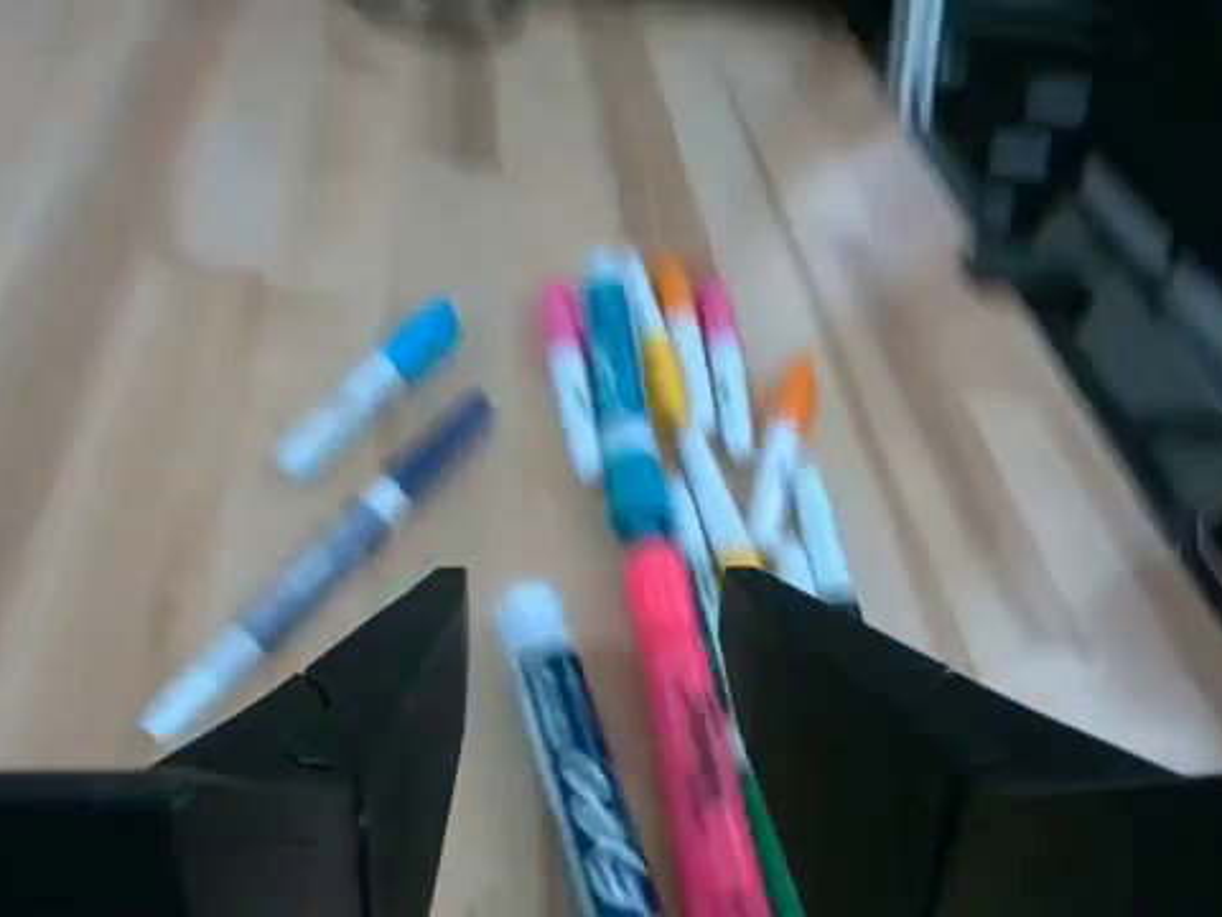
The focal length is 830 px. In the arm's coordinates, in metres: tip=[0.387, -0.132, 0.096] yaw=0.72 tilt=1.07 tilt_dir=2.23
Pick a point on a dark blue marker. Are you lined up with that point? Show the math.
Dark blue marker: at (568, 750)
Spot straight below the gripper: (518, 852)
Gap right in the picture ≈ 0.009 m
Gap up in the picture ≈ 0.018 m
Picture right, in the arm's axes = (cos(yaw), sin(yaw)) = (cos(0.72), sin(0.72)) = (0.752, 0.659)
Picture up, in the arm's axes = (-sin(yaw), cos(yaw)) = (-0.659, 0.752)
Move = gap right × picture right + gap up × picture up = 0.009 × (0.752, 0.659) + 0.018 × (-0.659, 0.752) = (-0.005, 0.019) m
Goal = tip + move = (0.387, -0.132) + (-0.005, 0.019) = (0.382, -0.113) m
Length of the move = √((-0.005)² + 0.019²) = 0.01965 m
Lined up (within 0.02 m)? 0.01965 < 0.02, so yes
